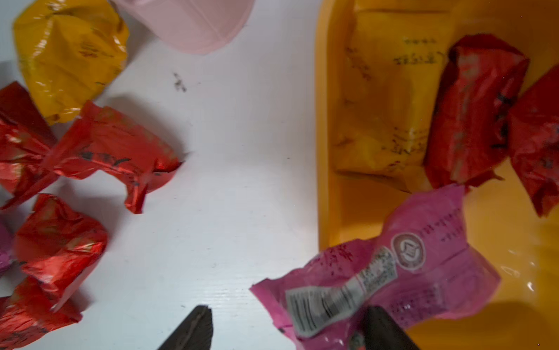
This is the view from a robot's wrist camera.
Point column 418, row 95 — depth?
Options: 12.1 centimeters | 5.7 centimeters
12.1 centimeters
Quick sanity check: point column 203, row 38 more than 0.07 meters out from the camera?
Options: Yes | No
Yes
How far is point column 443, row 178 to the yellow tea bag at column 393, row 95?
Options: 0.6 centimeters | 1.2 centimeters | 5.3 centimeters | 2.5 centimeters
5.3 centimeters
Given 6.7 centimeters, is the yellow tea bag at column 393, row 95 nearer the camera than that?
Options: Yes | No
No
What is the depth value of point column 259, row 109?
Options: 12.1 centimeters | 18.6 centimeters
18.6 centimeters
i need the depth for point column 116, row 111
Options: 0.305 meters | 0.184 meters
0.184 meters
